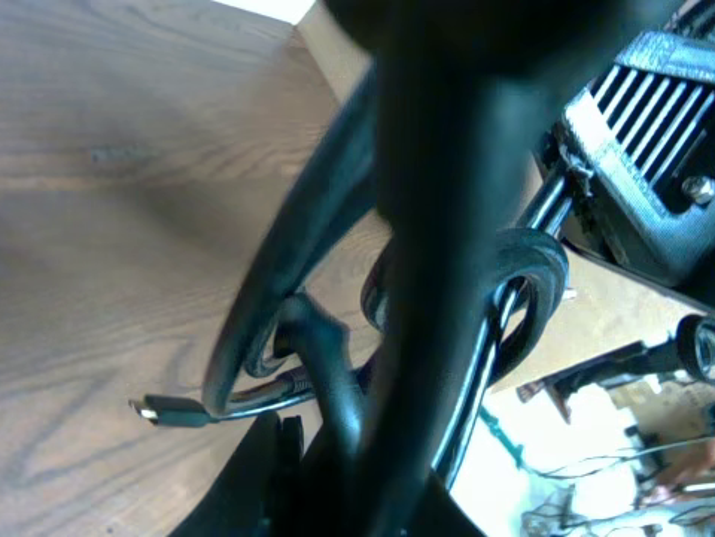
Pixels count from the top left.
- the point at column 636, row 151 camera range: 12.9 cm.
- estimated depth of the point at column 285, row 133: 76.6 cm.
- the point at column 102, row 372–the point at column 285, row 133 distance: 48.5 cm.
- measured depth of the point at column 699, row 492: 242.4 cm.
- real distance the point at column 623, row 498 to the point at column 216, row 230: 319.8 cm.
